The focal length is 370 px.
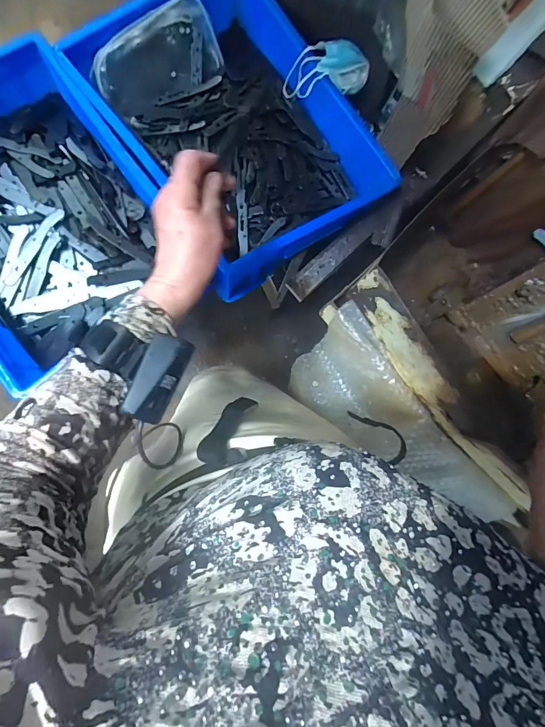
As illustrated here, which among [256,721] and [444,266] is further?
[444,266]

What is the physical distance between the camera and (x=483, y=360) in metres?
0.608

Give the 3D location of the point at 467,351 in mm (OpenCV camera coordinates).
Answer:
(318, -20, 596)

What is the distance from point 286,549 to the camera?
6.54 inches

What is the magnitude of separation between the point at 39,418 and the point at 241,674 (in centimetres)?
21.6

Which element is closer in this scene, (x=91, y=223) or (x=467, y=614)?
(x=467, y=614)

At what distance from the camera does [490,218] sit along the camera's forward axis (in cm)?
54.3

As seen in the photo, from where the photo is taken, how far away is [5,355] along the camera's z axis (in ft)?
1.557

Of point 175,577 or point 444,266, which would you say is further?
point 444,266

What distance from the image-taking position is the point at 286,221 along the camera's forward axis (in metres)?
0.597

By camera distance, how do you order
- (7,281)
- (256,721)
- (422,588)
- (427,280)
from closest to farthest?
(256,721) → (422,588) → (7,281) → (427,280)

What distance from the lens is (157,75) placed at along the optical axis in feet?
1.850

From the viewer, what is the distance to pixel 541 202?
0.456 m

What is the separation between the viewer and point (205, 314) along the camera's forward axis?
4.152ft

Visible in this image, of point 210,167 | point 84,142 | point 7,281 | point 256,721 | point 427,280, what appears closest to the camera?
point 256,721

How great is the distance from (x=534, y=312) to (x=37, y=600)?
612 millimetres

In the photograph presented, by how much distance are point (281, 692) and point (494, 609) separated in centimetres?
13.0

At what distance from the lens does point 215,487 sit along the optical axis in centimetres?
21.2

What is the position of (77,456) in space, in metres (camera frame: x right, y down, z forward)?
(-0.142, 0.068, 0.268)

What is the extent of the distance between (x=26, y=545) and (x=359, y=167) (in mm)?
612

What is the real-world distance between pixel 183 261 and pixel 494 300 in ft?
1.531

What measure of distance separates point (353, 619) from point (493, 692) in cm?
7.0

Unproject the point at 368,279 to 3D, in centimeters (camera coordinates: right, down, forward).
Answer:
(11.9, -10.4, 45.5)
